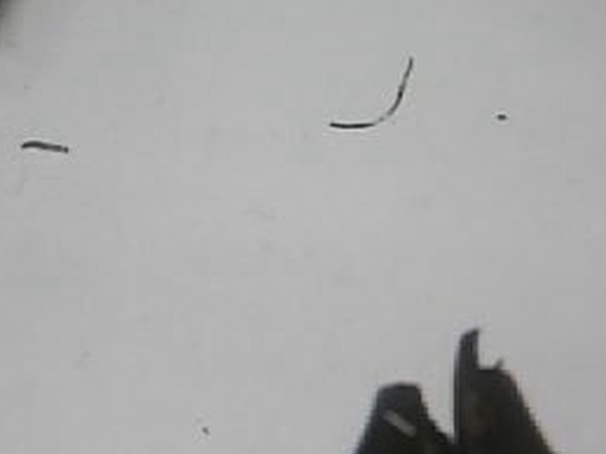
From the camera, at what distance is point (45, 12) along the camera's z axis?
400 millimetres

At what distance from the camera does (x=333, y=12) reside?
0.390 metres

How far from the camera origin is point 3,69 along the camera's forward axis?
39.3cm

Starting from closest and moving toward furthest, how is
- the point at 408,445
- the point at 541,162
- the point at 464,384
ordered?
1. the point at 408,445
2. the point at 464,384
3. the point at 541,162

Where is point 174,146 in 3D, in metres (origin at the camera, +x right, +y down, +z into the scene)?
(-0.041, -0.026, 0.378)

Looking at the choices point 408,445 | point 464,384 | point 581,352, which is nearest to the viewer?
point 408,445

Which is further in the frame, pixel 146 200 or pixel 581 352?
pixel 146 200

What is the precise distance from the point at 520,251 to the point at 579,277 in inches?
0.77

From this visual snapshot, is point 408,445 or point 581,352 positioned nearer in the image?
point 408,445

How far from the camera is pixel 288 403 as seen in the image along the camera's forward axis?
34.7cm

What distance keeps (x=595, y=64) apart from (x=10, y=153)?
19.3 cm

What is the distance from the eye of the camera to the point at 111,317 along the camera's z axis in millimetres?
360

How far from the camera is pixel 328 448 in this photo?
0.341 metres

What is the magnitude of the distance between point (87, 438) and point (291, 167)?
0.102 meters

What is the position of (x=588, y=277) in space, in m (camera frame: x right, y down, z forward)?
(0.088, 0.016, 0.350)

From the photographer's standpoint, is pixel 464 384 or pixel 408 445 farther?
pixel 464 384

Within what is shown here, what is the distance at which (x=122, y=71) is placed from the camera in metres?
0.389

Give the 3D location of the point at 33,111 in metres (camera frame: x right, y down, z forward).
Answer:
(-0.087, -0.038, 0.387)

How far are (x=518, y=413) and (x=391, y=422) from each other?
0.011 metres

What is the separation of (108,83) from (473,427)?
305 mm

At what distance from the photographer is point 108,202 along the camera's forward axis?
374mm

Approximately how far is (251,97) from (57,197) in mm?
69

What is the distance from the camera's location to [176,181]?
37.4 cm
